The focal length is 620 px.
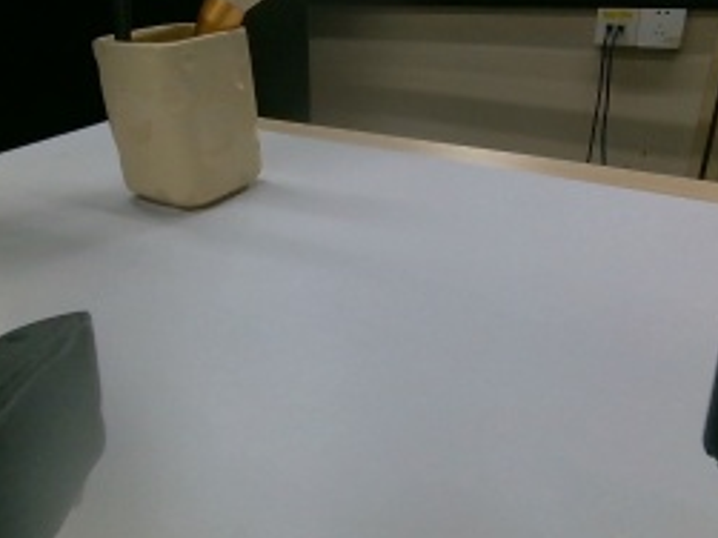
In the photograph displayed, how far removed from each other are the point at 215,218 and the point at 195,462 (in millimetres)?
219

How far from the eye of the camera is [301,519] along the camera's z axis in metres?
0.190

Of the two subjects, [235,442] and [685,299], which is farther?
[685,299]

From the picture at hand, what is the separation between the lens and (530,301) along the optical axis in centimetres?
29.8

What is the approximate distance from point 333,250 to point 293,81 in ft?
3.726

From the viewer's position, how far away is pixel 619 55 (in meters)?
1.355

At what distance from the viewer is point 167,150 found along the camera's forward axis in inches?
15.65

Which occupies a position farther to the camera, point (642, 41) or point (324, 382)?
point (642, 41)

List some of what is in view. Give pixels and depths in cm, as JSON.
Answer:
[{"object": "cup", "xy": [178, 113], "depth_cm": 38.6}]

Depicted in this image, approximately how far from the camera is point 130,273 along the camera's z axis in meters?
0.344

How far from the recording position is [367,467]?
207 mm

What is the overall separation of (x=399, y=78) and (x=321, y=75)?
0.819 feet

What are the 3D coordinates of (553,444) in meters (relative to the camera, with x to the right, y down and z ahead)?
(0.067, 0.061, 0.213)

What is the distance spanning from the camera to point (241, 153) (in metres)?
0.430

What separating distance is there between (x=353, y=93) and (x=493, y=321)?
5.102ft

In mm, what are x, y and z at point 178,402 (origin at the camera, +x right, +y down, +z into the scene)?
(-72, 53, 243)

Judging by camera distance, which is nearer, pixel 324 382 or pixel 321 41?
pixel 324 382

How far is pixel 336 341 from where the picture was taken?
0.274 meters
